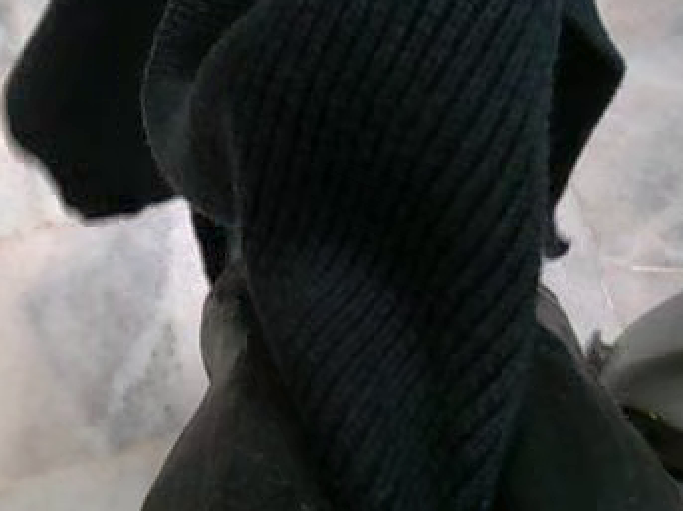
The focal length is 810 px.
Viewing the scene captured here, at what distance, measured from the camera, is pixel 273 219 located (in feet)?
0.20

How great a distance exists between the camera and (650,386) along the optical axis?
391mm

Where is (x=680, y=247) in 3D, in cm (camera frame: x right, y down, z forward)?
(38.1, -0.9, 91.6)

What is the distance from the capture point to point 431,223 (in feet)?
0.19

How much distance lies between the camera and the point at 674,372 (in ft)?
1.23

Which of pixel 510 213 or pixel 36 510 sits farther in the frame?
pixel 36 510

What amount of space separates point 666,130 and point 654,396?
66.5 cm

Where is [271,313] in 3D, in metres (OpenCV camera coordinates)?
(-0.005, 0.004, 0.062)

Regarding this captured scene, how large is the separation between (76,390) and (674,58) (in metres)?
0.81

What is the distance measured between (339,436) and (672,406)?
368 millimetres

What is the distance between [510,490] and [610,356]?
402 mm

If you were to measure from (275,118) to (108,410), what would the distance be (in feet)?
2.49

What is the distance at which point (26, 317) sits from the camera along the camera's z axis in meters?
0.79

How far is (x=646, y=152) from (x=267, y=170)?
974 millimetres

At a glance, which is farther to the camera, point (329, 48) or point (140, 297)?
point (140, 297)

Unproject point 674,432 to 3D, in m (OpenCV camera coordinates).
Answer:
(0.163, 0.087, 0.397)

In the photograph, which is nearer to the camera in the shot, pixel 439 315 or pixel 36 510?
pixel 439 315

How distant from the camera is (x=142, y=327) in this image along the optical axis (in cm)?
80.2

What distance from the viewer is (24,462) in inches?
29.12

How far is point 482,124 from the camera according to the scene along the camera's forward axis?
2.24 inches

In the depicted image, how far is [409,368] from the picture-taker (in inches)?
2.28
